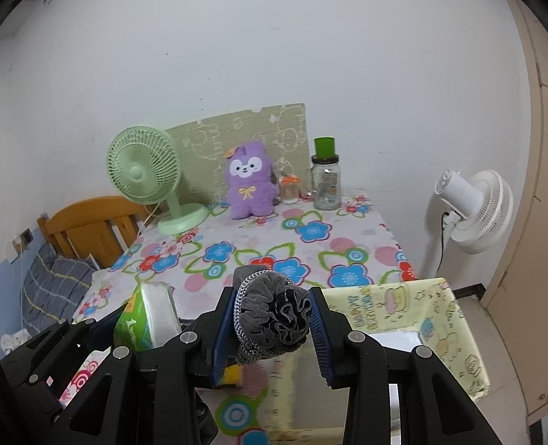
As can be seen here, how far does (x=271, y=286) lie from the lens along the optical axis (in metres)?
0.101

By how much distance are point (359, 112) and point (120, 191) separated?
712 millimetres

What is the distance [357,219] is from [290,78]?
432 mm

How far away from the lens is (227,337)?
0.279 feet

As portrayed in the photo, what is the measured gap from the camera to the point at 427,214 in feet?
2.371

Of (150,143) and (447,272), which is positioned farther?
(447,272)

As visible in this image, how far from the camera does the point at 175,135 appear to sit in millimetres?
655

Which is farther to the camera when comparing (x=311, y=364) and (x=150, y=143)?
(x=150, y=143)

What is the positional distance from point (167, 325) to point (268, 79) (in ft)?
2.146

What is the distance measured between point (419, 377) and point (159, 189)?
59.3 cm

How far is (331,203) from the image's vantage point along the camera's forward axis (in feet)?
1.905

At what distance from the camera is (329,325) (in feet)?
0.274

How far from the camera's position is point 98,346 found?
9.2 cm

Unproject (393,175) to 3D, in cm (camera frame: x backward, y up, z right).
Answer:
(-67.0, 16.0, 39.3)

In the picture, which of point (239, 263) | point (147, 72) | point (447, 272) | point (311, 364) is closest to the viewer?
point (311, 364)

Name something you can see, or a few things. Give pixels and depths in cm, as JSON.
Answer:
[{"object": "rolled grey cloth", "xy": [273, 316], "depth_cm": 9.3}, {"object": "pale yellow fabric box", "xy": [403, 316], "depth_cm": 23.1}]

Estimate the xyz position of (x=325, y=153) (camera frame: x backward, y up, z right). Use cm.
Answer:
(-53.3, 17.0, 12.4)

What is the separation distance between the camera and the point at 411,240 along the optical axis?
78.2 cm
